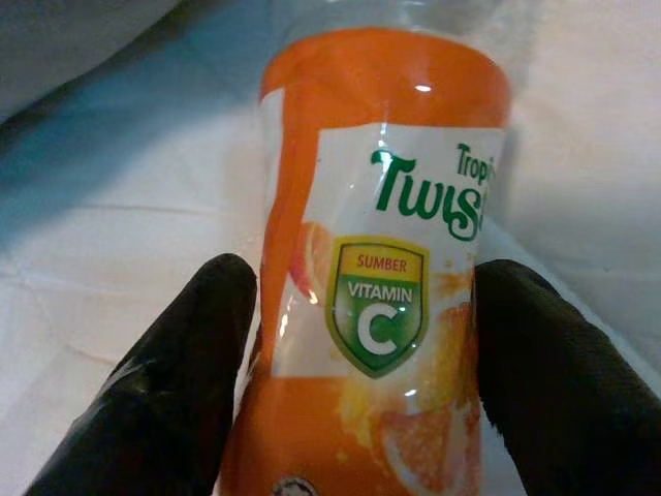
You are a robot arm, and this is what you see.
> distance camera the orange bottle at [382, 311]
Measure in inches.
around 2.8 inches
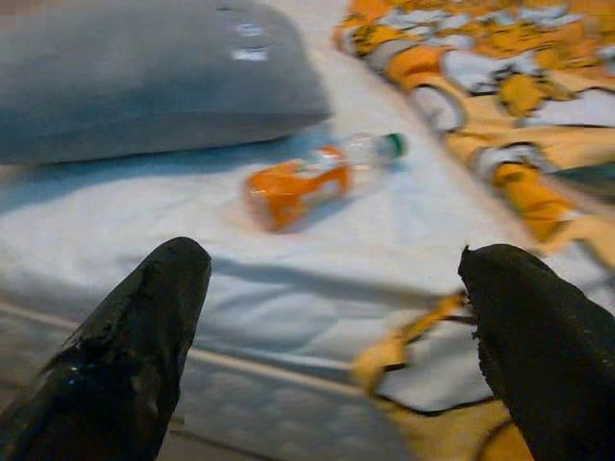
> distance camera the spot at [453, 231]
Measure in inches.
around 14.8 inches
